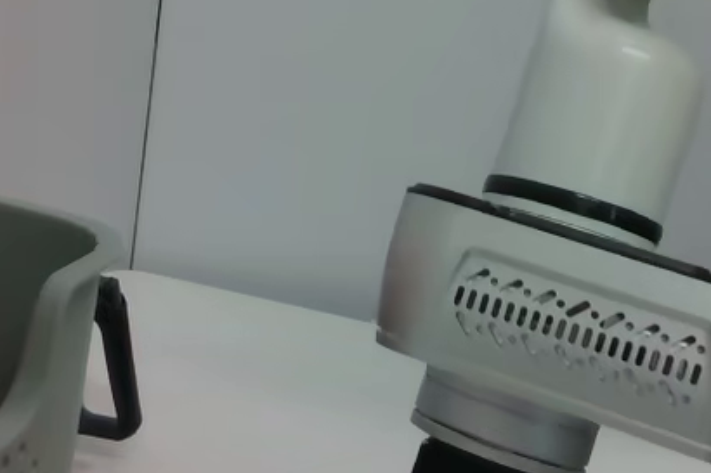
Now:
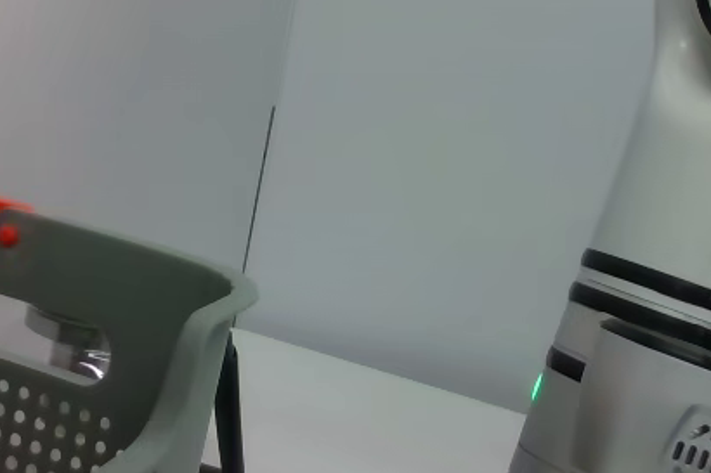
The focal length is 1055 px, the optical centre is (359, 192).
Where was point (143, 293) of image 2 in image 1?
[6, 253]
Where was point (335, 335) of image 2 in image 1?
[235, 271]
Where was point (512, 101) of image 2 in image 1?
[399, 24]
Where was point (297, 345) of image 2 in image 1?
[197, 284]
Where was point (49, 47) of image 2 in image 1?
out of view
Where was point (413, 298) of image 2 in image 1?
[312, 229]
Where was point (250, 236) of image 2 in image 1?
[141, 176]
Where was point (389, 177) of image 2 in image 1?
[280, 108]
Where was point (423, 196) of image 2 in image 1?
[316, 126]
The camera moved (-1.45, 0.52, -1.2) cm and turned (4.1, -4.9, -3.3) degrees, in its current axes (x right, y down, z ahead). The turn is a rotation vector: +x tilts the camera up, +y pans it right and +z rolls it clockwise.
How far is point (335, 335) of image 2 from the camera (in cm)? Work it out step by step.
In image 1: (235, 271)
Lens distortion: small
With the camera's turn undone = (235, 271) rotated by (-4.1, 4.9, 3.3) degrees = (319, 342)
Shift in x = 319 - 335 = -16 px
Pixels from centre = 319 - 359 = -40 px
Depth = (focal length * move right - pixels from centre * move ahead) / shift = (1055 * (-1.45) - (-40) * (-1.2)) / (-16) = (-1529.75 - 48) / (-16) = -1577.75 / (-16) = 98.6 cm
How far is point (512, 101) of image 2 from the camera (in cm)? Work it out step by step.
In image 1: (399, 24)
Lens distortion: small
With the camera's turn undone = (399, 24) rotated by (-4.1, 4.9, 3.3) degrees = (497, 105)
Shift in x = 497 - 512 = -15 px
Pixels from centre = 497 - 359 = 138 px
Depth = (focal length * move right - pixels from centre * move ahead) / shift = (1055 * (-1.45) - 138 * (-1.2)) / (-15) = (-1529.75 - (-165.6)) / (-15) = -1364.15 / (-15) = 90.9 cm
